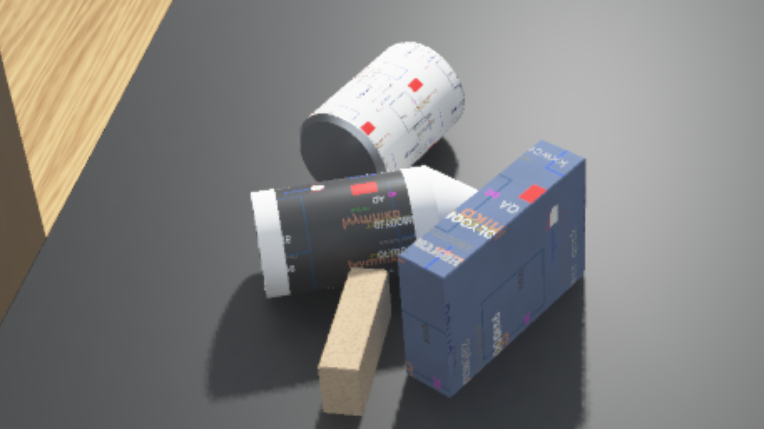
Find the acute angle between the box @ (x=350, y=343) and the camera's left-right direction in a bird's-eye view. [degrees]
approximately 79 degrees
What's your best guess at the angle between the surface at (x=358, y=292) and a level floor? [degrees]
approximately 0 degrees
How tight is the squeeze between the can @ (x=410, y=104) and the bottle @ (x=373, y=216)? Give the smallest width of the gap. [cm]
approximately 1.5 cm
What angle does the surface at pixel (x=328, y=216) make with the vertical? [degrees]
approximately 59 degrees
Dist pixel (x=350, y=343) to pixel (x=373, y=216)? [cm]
approximately 9.5 cm
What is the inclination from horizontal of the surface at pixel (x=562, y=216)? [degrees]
approximately 90 degrees
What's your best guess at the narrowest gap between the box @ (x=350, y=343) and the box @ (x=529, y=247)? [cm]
approximately 2.0 cm
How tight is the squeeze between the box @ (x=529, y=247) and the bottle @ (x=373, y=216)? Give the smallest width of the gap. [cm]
approximately 1.2 cm
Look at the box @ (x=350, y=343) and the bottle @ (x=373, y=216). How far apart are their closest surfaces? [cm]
approximately 0.5 cm
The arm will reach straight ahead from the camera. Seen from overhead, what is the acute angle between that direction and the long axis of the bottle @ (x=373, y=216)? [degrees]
approximately 84 degrees
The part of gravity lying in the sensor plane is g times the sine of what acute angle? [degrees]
approximately 51 degrees
